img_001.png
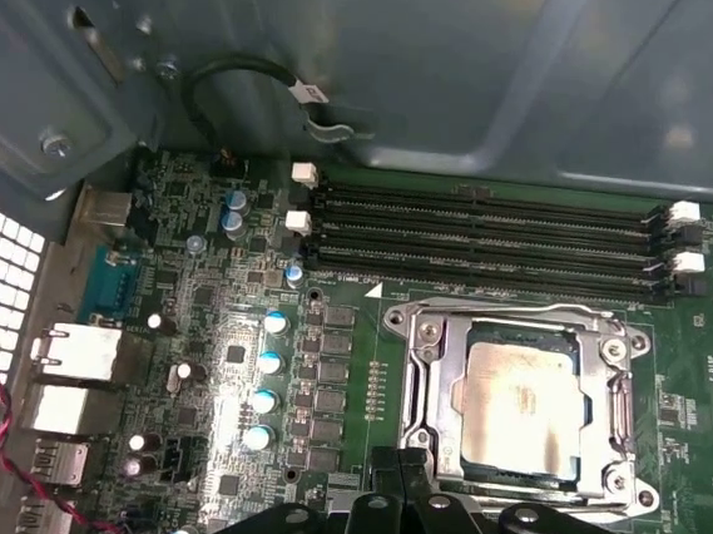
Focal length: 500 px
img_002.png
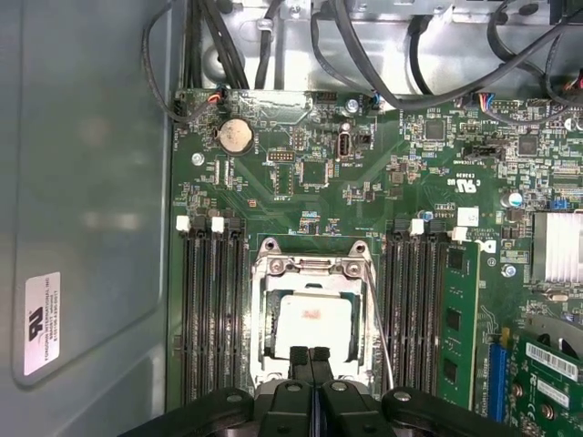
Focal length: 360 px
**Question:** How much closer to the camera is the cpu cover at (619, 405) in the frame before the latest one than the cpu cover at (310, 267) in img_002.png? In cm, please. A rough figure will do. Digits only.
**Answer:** 4

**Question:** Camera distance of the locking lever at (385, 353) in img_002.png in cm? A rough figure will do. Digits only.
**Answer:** 22

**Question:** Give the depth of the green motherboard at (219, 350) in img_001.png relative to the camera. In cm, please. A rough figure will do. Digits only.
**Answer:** 19

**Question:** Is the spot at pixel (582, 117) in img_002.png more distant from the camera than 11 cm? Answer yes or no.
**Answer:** yes

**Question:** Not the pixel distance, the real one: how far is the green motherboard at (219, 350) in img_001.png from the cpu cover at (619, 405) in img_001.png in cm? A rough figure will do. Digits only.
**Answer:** 15

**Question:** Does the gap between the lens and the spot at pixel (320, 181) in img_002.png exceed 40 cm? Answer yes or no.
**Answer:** no

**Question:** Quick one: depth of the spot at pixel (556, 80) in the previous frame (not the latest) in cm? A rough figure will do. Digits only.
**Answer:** 15

